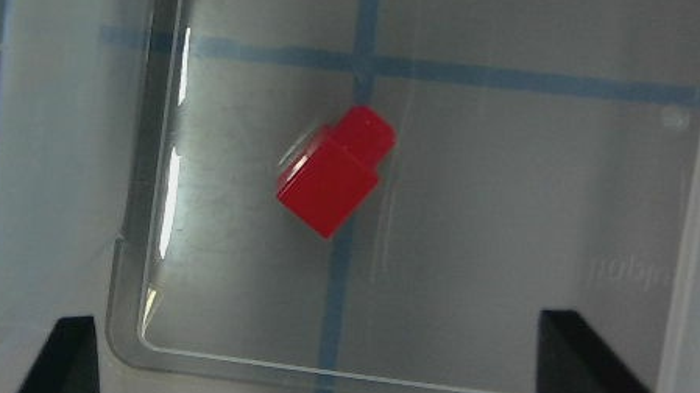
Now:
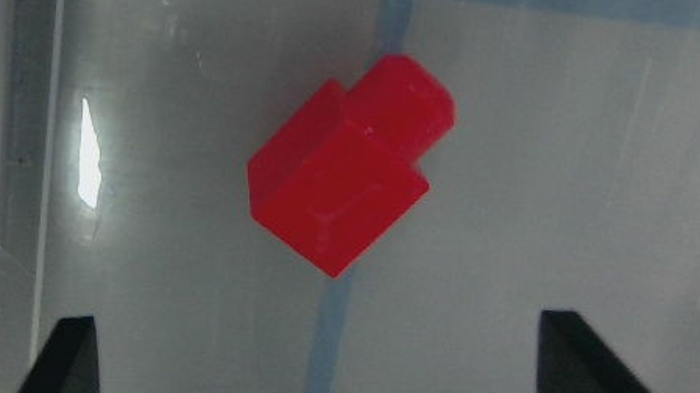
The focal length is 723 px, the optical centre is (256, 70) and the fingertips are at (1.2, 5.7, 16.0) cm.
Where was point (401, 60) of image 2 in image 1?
[362, 108]
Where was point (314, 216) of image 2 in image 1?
[314, 199]
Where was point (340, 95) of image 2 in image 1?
[328, 130]
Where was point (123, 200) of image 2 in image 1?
[202, 204]
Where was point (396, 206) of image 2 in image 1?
[360, 191]
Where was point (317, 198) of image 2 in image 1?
[315, 188]
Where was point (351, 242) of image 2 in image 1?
[336, 214]
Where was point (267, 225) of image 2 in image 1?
[288, 205]
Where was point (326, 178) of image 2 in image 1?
[319, 174]
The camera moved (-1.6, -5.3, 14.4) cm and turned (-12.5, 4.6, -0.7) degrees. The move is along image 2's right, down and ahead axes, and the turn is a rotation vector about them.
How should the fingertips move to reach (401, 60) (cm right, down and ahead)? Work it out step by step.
Match in image 1: (362, 108)
Lens distortion: small
Without the rotation = (362, 108) rotated by (12.5, -4.6, 0.7) degrees = (304, -50)
Disparity in y = -50 − 60 = -110 px
Pixels from centre = -50 − 70 = -120 px
Depth = (focal length × move down − pixels from centre × move ahead) / disparity = (723 × (-5.3) − (-120) × 14.4) / (-110) = (-3831.9 − (-1728)) / (-110) = -2103.9 / (-110) = 19.1 cm
Right of the camera = (x − centre x) × depth / focal length = (401 − 256) × 19.1 / 723 = 3.8 cm
Down from the camera = (y − centre y) × depth / focal length = (60 − 70) × 19.1 / 723 = -0.3 cm
Offset = (right, down, depth) − fingertips = (3.8, -0.3, 19.1) − (1.2, 5.7, 16.0) = (2.6, -6.0, 3.1) cm
Between the fingers? no
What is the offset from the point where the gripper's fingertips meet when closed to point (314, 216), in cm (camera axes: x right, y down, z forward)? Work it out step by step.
Match in image 1: (314, 199)
Lens distortion: small
Without the rotation = (314, 199) rotated by (12.5, -4.6, 0.7) degrees = (255, 40)
Disparity in y = 40 − 216 = -176 px
Pixels from centre = 40 − 70 = -30 px
Depth = (focal length × move down − pixels from centre × move ahead) / disparity = (723 × (-5.3) − (-30) × 14.4) / (-176) = (-3831.9 − (-432)) / (-176) = -3399.9 / (-176) = 19.3 cm
Right of the camera = (x − centre x) × depth / focal length = (314 − 256) × 19.3 / 723 = 1.5 cm
Down from the camera = (y − centre y) × depth / focal length = (216 − 70) × 19.3 / 723 = 3.9 cm
Offset = (right, down, depth) − fingertips = (1.5, 3.9, 19.3) − (1.2, 5.7, 16.0) = (0.3, -1.8, 3.3) cm
Between the fingers? no
